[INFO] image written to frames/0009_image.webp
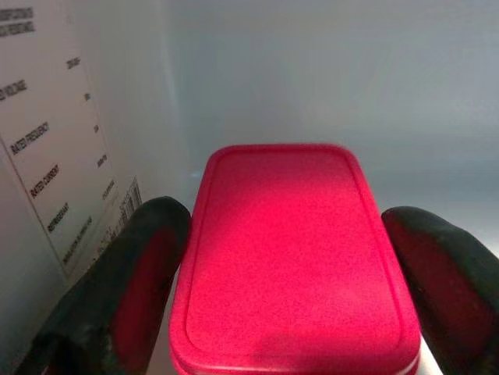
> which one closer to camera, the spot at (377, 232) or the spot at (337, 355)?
The nearer one is the spot at (337, 355).
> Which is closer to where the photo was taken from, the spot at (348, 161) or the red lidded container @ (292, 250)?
The red lidded container @ (292, 250), I think.
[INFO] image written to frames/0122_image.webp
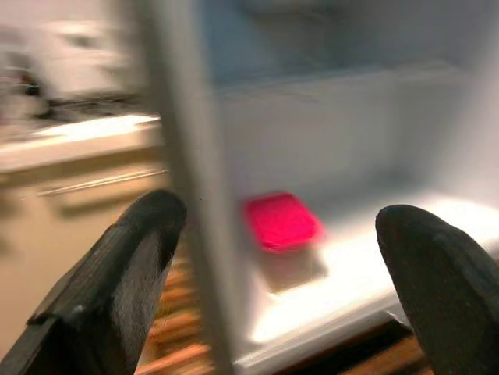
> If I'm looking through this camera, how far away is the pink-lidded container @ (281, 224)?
Approximately 311 millimetres.
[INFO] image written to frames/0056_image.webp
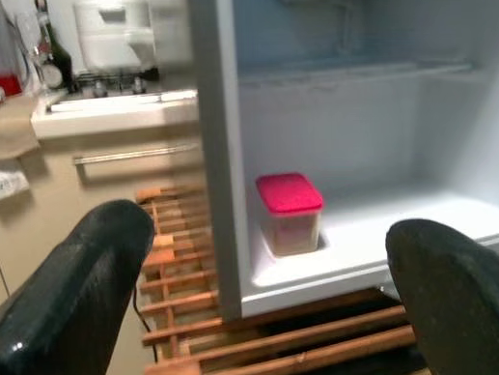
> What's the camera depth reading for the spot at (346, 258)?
452 millimetres, roughly.
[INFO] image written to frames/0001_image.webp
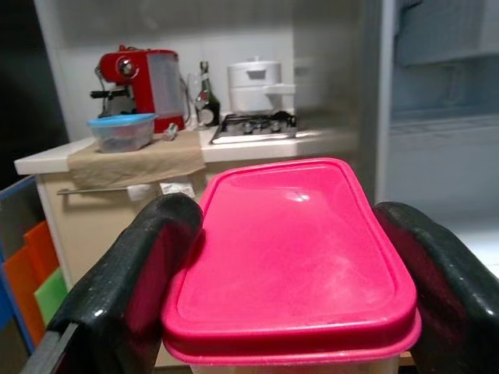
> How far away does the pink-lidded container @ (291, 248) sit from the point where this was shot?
I'd say 88 millimetres.
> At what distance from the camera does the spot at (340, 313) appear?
Estimated at 65 millimetres.
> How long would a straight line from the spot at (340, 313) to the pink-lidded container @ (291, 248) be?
Straight line: 26 millimetres.
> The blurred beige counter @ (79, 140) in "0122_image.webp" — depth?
546 millimetres or so.
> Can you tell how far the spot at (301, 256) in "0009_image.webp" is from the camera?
Looks like 81 millimetres.
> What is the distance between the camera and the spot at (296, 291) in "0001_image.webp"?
About 73 millimetres from the camera.
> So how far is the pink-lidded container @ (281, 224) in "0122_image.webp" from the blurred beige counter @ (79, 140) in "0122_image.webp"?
It's about 420 millimetres.
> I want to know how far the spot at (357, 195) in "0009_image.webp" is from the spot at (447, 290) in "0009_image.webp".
I'd say 36 millimetres.
